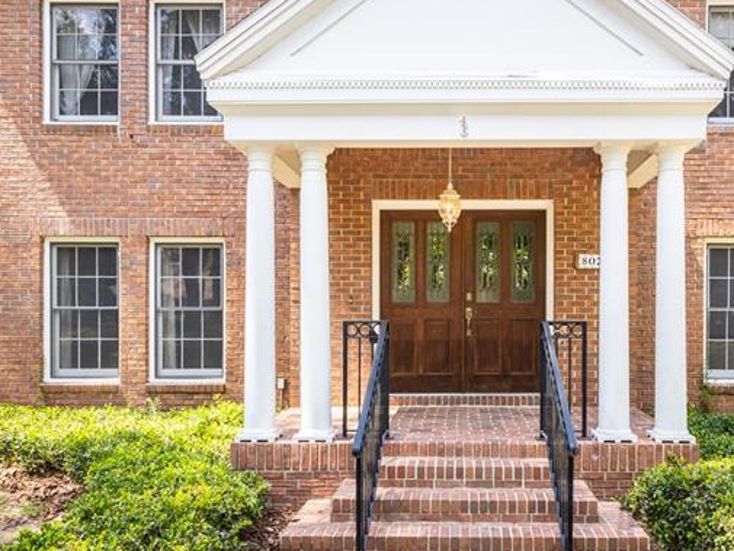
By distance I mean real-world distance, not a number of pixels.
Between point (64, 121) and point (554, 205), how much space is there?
666 centimetres

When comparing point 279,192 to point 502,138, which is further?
point 279,192

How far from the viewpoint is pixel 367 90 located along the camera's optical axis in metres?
6.62

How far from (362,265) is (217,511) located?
428 centimetres

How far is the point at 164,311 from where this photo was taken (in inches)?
402

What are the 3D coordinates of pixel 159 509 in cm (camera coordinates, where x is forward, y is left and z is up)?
(518, 144, -166)

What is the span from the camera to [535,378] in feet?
28.8

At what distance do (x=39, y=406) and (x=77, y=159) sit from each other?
133 inches

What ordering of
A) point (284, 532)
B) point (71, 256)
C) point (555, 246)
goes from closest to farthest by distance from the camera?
point (284, 532) → point (555, 246) → point (71, 256)

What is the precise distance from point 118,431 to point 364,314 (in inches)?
120

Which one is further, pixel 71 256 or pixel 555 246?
pixel 71 256

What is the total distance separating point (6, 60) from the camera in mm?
10327

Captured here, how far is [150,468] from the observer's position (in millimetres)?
6245

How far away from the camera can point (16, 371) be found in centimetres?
1027

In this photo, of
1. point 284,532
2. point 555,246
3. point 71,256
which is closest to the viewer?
point 284,532

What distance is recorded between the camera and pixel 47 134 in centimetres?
1025

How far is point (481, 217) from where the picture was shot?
29.7 feet

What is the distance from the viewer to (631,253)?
29.8 ft

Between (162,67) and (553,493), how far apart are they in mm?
7737

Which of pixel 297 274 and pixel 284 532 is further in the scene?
pixel 297 274

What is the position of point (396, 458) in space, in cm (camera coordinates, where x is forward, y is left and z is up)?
(654, -30, -171)

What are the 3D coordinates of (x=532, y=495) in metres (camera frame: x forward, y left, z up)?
(5.84, -1.44, -1.89)

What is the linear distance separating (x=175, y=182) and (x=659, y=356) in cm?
672
